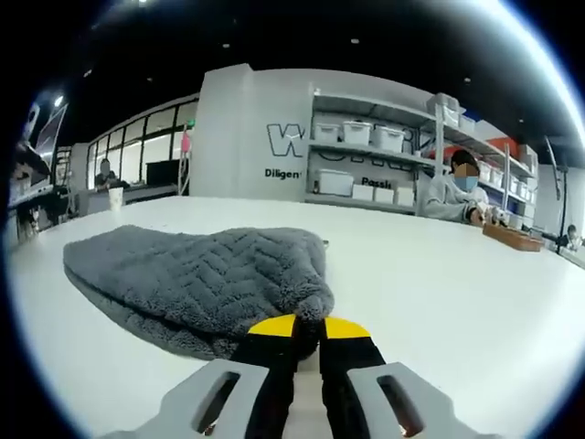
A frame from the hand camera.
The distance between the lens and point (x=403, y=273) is 22.9cm.
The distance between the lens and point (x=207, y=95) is 206.9cm.
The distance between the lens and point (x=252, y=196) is 258.7cm.
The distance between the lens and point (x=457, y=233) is 50.4cm.
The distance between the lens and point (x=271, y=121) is 230.8cm.
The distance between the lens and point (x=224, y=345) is 9.6cm.
